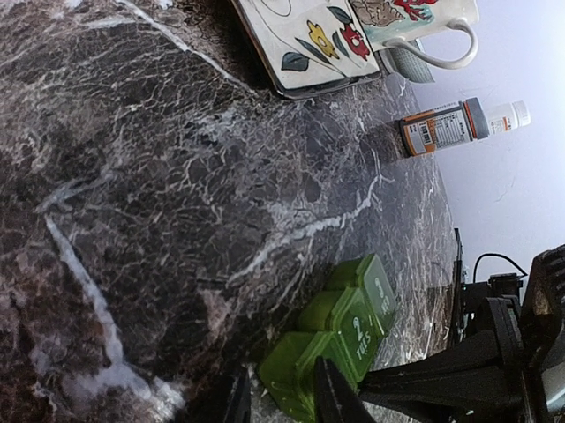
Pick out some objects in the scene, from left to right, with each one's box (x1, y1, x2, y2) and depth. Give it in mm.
floral ceramic tray: [232, 0, 380, 99]; 166 mm
green pill organizer: [259, 255, 396, 423]; 118 mm
ceramic mug: [350, 0, 479, 70]; 249 mm
gray pill bottle: [400, 98, 489, 156]; 302 mm
white bottle: [485, 101, 531, 135]; 266 mm

